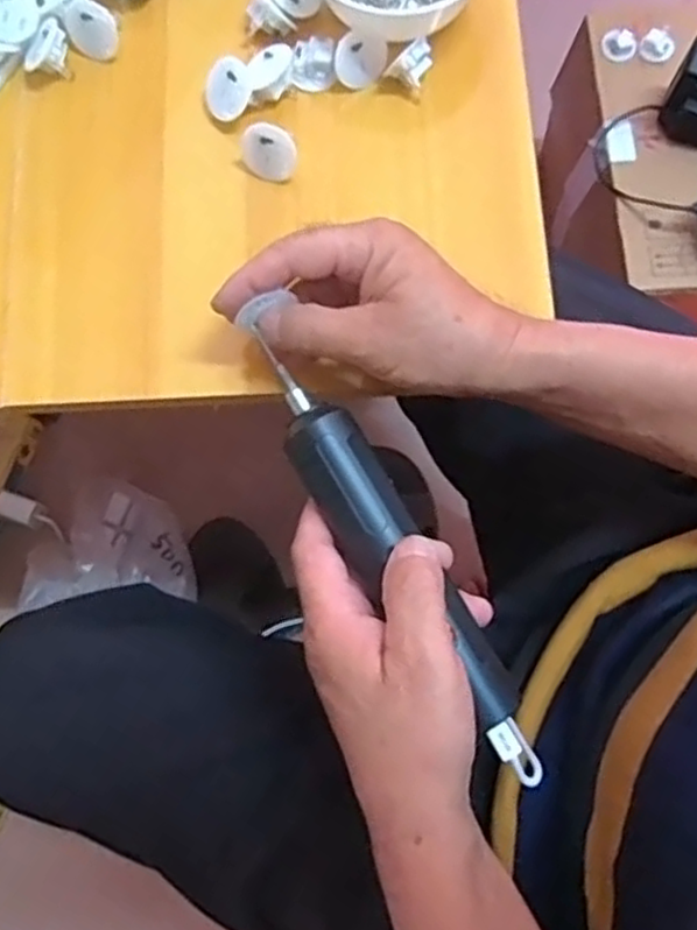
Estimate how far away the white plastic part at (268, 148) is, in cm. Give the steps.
Opposite edges: (268, 122), (268, 181)
True size ≈ 3.3 cm
Size in the image = 181 - 122 = 59 px
Focal length ≈ 810 px
Depth = focal length * true size / size in the image = 810 * 3.3 / 59 = 45.3 cm
